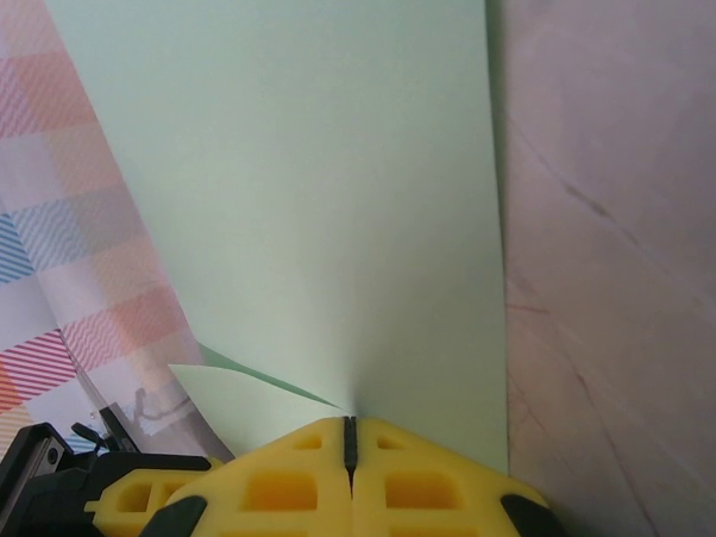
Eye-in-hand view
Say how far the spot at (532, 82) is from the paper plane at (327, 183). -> A straight line from the spot at (532, 82) to the paper plane at (327, 183) would be 37 mm long.
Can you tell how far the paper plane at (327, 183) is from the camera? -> The camera sees the paper plane at (327, 183) at a depth of 74 mm.
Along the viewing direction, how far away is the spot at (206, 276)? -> Looking through the camera, the spot at (206, 276) is about 131 mm away.
